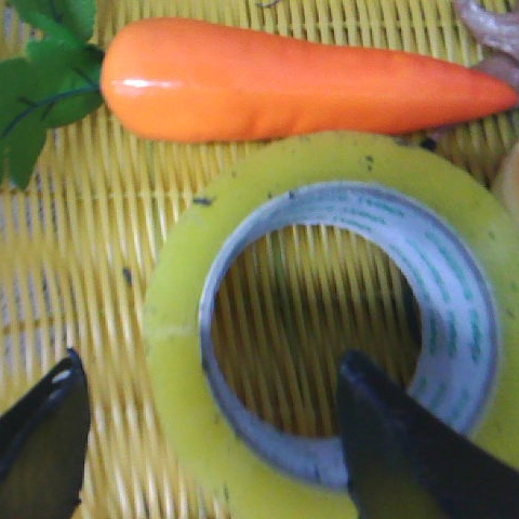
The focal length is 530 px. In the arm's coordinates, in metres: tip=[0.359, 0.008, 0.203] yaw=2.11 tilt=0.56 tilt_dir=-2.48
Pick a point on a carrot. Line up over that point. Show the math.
Carrot: at (184, 80)
Where the gripper would land: (217, 383)
Error right in the image: about -0.009 m
Error up in the image: about 0.098 m
Image right, in the arm's axes = (cos(yaw), sin(yaw)) = (cos(2.11), sin(2.11)) = (-0.513, 0.858)
Image up, in the arm's axes = (-sin(yaw), cos(yaw)) = (-0.858, -0.513)
Move = error right * image right + error up * image up = -0.009 * (-0.513, 0.858) + 0.098 * (-0.858, -0.513) = (-0.079, -0.058) m
New position = tip + move = (0.359, 0.008) + (-0.079, -0.058) = (0.280, -0.050) m
Length of the move = sqrt((-0.079)^2 + (-0.058)^2) = 0.098 m
Lined up before moving (within 0.02 m)? 0.098 >= 0.02, so no
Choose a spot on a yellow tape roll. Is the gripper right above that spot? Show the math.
Yellow tape roll: at (381, 188)
Where the gripper would land: (217, 383)
Error right in the image: about 0.050 m
Error up in the image: about 0.054 m
Image right, in the arm's axes = (cos(yaw), sin(yaw)) = (cos(2.11), sin(2.11)) = (-0.513, 0.858)
Image up, in the arm's axes = (-sin(yaw), cos(yaw)) = (-0.858, -0.513)
Move = error right * image right + error up * image up = 0.050 * (-0.513, 0.858) + 0.054 * (-0.858, -0.513) = (-0.072, 0.015) m
New position = tip + move = (0.359, 0.008) + (-0.072, 0.015) = (0.287, 0.023) m
Length of the move = sqrt((-0.072)^2 + 0.015^2) = 0.074 m
Lined up (within 0.02 m)? 0.074 >= 0.02, so no
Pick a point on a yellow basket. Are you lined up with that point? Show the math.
Yellow basket: at (21, 276)
Where the gripper would land: (217, 383)
Error right in the image: about -0.069 m
Error up in the image: about 0.037 m
Image right, in the arm's axes = (cos(yaw), sin(yaw)) = (cos(2.11), sin(2.11)) = (-0.513, 0.858)
Image up, in the arm's axes = (-sin(yaw), cos(yaw)) = (-0.858, -0.513)
Move = error right * image right + error up * image up = -0.069 * (-0.513, 0.858) + 0.037 * (-0.858, -0.513) = (0.004, -0.078) m
New position = tip + move = (0.359, 0.008) + (0.004, -0.078) = (0.363, -0.070) m
Length of the move = sqrt(0.004^2 + (-0.078)^2) = 0.078 m
Lined up (within 0.02 m)? 0.078 >= 0.02, so no
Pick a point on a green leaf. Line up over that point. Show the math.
Green leaf: at (66, 21)
Where the gripper would land: (217, 383)
Error right in the image: about -0.050 m
Error up in the image: about 0.125 m
Image right, in the arm's axes = (cos(yaw), sin(yaw)) = (cos(2.11), sin(2.11)) = (-0.513, 0.858)
Image up, in the arm's axes = (-sin(yaw), cos(yaw)) = (-0.858, -0.513)
Move = error right * image right + error up * image up = -0.050 * (-0.513, 0.858) + 0.125 * (-0.858, -0.513) = (-0.082, -0.107) m
New position = tip + move = (0.359, 0.008) + (-0.082, -0.107) = (0.277, -0.099) m
Length of the move = sqrt((-0.082)^2 + (-0.107)^2) = 0.135 m
Lined up before moving (within 0.02 m)? 0.135 >= 0.02, so no
